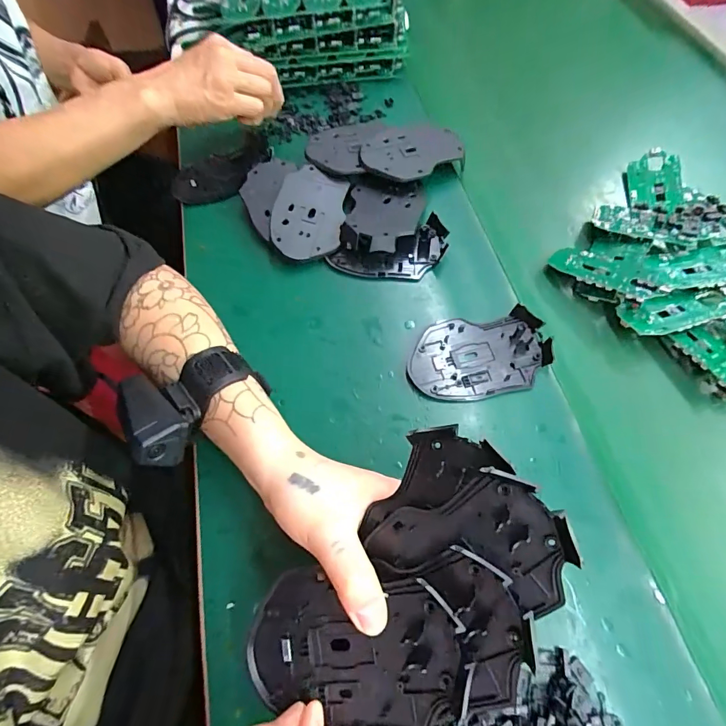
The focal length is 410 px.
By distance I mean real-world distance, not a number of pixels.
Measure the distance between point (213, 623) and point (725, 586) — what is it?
34.5cm

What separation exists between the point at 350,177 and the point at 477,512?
0.347 meters

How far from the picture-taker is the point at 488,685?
18.5 cm

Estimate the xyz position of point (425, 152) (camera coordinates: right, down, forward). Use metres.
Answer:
(0.063, -0.214, 0.415)

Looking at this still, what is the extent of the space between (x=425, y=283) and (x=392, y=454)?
16.4 centimetres

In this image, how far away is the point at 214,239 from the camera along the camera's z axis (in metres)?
0.431

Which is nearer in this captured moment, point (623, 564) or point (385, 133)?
point (623, 564)

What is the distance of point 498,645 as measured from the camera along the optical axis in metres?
0.186

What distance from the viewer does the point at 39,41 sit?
578mm

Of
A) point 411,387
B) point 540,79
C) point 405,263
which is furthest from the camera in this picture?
point 540,79

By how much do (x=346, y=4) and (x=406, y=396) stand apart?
0.458 meters

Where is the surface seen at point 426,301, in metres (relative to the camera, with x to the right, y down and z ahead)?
(0.058, -0.056, 0.373)

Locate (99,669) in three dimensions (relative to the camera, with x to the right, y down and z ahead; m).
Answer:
(-0.191, 0.222, 0.296)

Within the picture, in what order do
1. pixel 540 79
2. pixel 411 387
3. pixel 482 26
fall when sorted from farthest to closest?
pixel 540 79
pixel 482 26
pixel 411 387

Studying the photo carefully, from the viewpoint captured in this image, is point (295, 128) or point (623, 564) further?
point (295, 128)

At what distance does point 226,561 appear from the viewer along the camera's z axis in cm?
29.4

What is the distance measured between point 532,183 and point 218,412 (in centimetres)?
107.3

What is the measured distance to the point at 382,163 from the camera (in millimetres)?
413

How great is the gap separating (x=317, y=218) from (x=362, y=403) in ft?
0.638

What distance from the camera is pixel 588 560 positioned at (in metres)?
0.275

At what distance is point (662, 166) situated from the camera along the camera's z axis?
17.14 inches

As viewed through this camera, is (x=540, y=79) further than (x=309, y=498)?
Yes

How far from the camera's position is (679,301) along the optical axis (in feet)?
1.170
